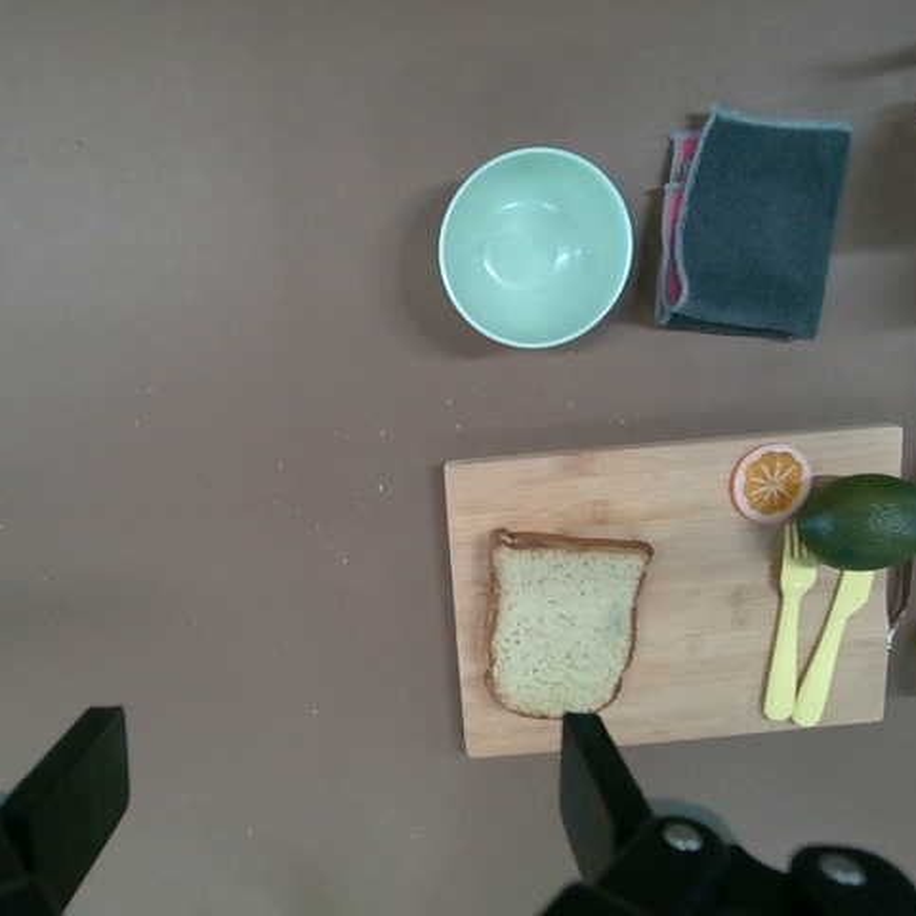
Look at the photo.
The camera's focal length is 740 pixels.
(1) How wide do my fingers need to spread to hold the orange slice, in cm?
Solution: 5.9
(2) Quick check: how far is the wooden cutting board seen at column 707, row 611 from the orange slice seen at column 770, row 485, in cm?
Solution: 10.6
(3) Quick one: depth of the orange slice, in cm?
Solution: 52.9
